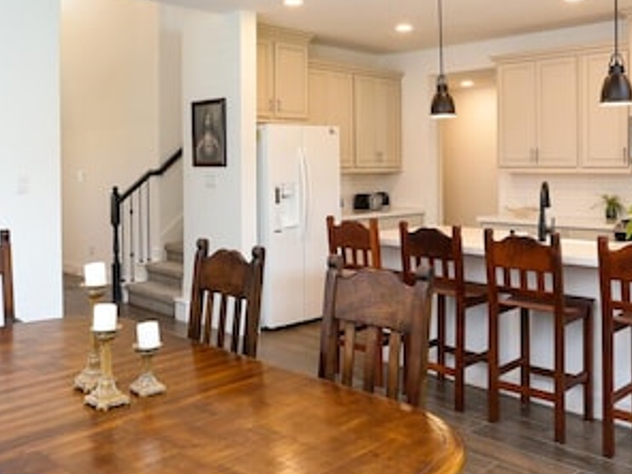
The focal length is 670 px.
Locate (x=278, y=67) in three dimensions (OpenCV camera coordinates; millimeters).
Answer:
(-330, -1489, 5731)

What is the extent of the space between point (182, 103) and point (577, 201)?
3.72 meters

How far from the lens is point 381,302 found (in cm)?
200

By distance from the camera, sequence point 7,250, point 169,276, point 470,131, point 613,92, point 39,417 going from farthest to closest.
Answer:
point 470,131 > point 169,276 > point 613,92 > point 7,250 > point 39,417

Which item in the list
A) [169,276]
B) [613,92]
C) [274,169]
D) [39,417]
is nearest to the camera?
[39,417]

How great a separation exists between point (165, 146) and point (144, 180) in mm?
427

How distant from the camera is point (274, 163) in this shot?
5.38m

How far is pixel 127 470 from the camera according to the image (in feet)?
4.51

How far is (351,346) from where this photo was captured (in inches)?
80.3

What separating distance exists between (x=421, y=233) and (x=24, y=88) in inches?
103

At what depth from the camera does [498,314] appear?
3.72m

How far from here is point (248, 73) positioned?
5.19 metres

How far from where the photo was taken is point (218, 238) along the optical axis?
5482mm

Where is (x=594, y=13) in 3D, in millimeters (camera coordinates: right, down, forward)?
(2262, -1827, 5421)

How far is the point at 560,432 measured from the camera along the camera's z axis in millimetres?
3406

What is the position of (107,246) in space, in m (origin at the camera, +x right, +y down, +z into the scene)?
(-2.30, 0.09, 7.32)

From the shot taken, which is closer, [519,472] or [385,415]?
[385,415]

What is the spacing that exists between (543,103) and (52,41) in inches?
159

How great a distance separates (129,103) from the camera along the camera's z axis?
7174 mm

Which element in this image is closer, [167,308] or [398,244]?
[398,244]

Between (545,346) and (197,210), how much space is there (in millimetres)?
3035

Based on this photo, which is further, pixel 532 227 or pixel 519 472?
pixel 532 227

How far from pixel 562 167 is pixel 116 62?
15.7 feet
